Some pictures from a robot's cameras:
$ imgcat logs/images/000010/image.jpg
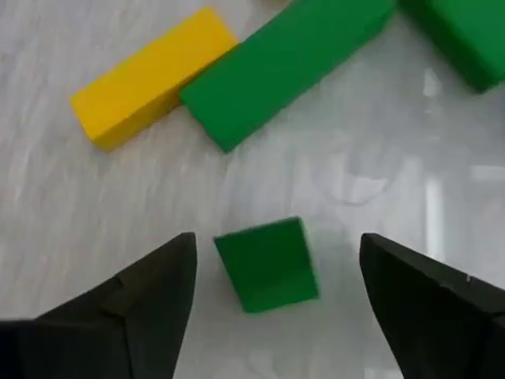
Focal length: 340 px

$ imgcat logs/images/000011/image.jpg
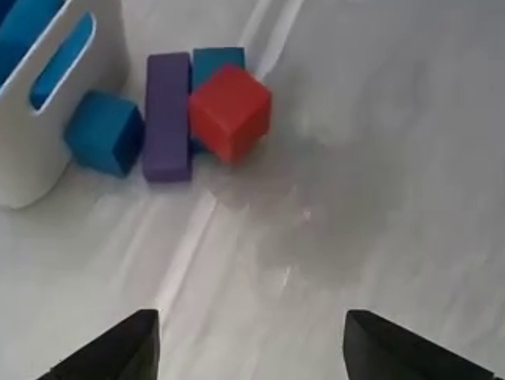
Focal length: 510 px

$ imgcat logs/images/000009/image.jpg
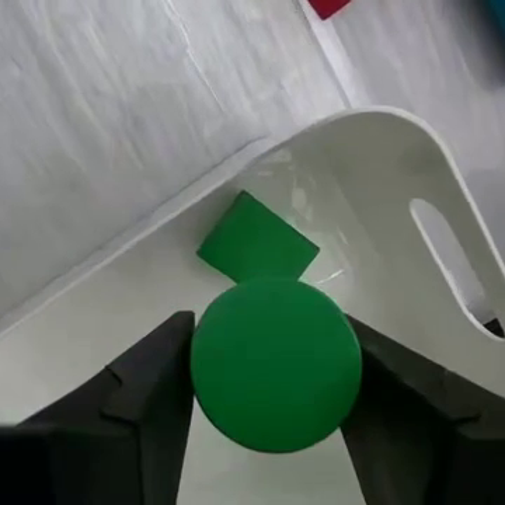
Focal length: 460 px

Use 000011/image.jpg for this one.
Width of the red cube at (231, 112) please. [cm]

4.1

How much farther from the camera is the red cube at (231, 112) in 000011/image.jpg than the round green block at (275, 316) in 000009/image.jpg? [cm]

15.6

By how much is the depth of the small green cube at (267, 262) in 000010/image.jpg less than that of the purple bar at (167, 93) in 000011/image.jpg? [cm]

16.4

